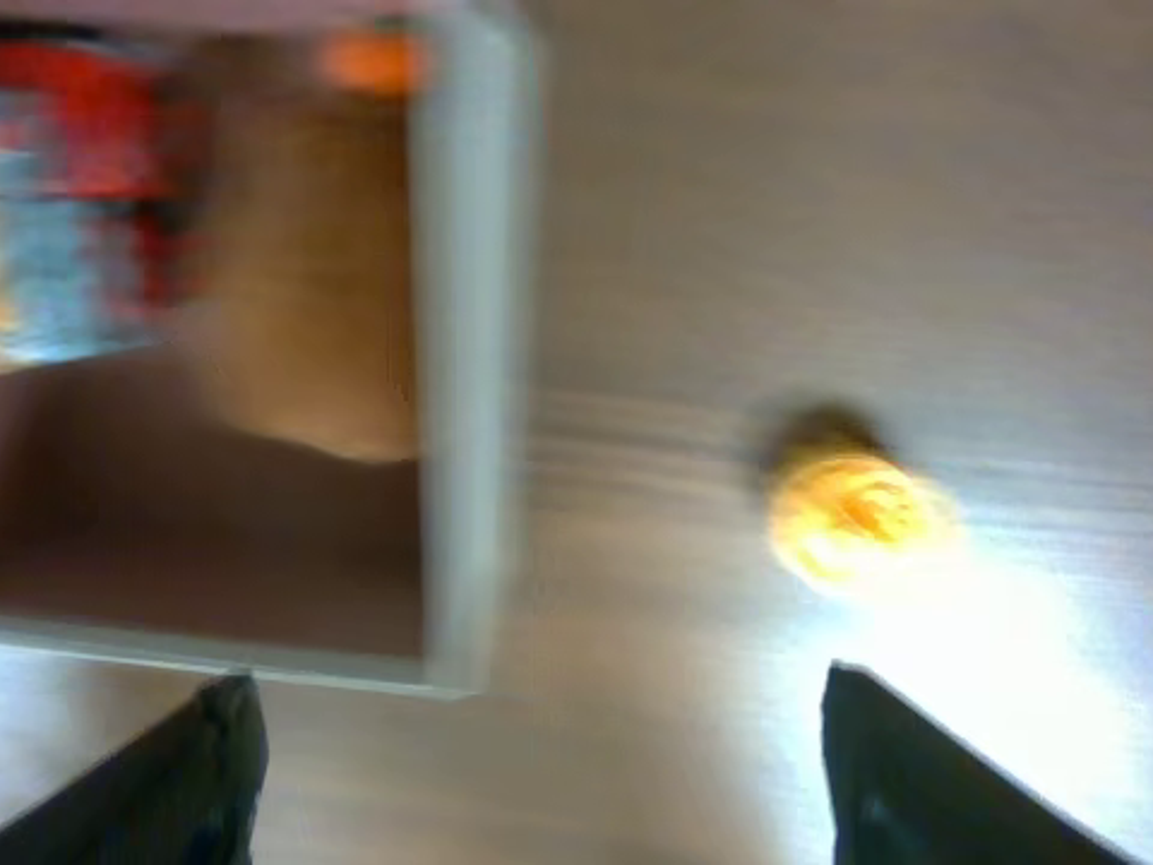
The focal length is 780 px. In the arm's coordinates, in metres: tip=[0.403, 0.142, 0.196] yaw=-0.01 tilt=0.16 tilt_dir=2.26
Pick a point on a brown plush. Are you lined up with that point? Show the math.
Brown plush: at (296, 267)
Spot straight below the gripper: (582, 357)
Error right in the picture ≈ -0.079 m
Error up in the picture ≈ 0.039 m
Picture right, in the arm's axes = (cos(yaw), sin(yaw)) = (cos(-0.01), sin(-0.01)) = (1.000, -0.010)
Picture up, in the arm's axes = (-sin(yaw), cos(yaw)) = (0.010, 1.000)
Move = error right · picture right + error up · picture up = -0.079 · (1.000, -0.010) + 0.039 · (0.010, 1.000) = (-0.079, 0.040) m
Target = tip + move = (0.403, 0.142) + (-0.079, 0.040) = (0.324, 0.182) m
Distance to move = √((-0.079)² + 0.040²) = 0.089 m
Lined up (within 0.02 m)? 0.089 ≥ 0.02, so no
